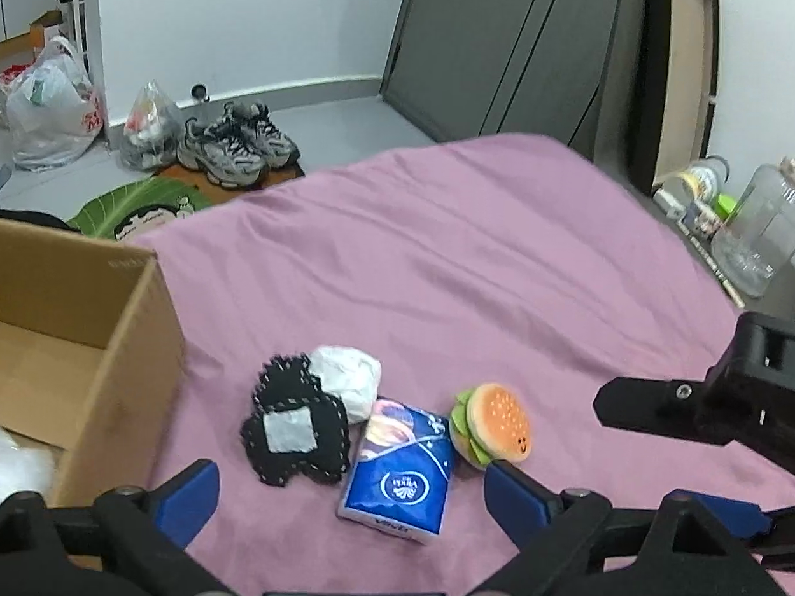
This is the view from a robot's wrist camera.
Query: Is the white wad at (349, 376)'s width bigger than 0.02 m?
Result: yep
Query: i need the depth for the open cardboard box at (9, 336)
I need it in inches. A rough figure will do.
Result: It's 10 in away.
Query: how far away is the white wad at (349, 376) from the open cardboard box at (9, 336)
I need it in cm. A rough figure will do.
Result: 22 cm
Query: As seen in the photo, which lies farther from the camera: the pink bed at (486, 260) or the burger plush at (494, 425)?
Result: The pink bed is more distant.
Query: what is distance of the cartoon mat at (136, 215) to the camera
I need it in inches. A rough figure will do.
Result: Estimated at 37 in.
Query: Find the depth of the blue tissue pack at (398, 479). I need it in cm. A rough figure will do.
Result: The depth is 23 cm.
